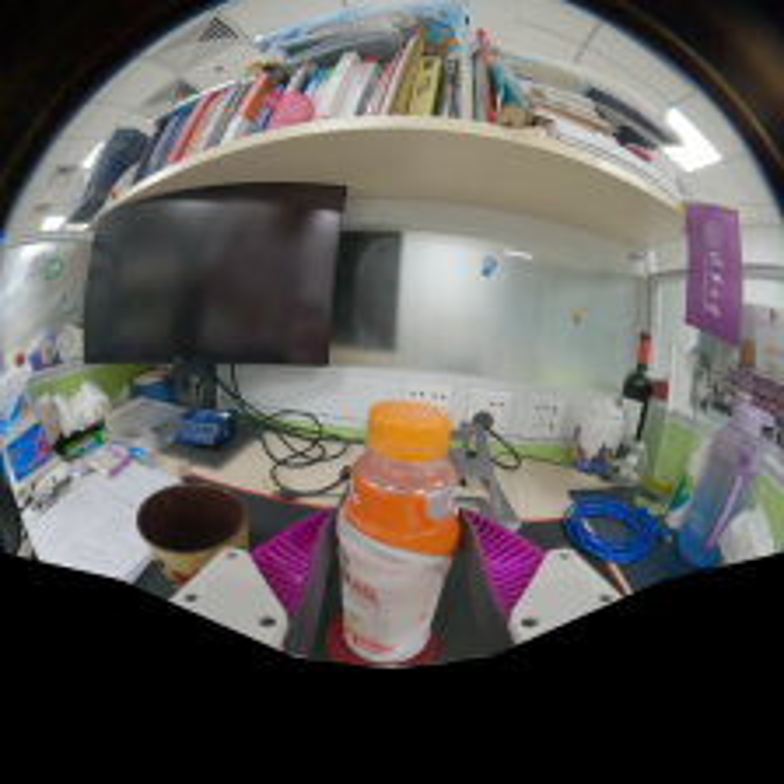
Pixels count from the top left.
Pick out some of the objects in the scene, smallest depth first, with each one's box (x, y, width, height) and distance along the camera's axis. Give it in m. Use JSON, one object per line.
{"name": "brown cup", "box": [136, 486, 112, 98], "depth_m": 0.189}
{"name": "clear plastic box", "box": [105, 399, 81, 53], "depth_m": 0.380}
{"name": "black monitor", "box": [84, 186, 262, 178], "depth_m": 0.423}
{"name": "white jar", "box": [574, 399, 49, 77], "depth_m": 0.427}
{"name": "dark wine bottle", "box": [623, 332, 28, 109], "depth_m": 0.441}
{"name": "black cable", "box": [217, 364, 133, 136], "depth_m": 0.566}

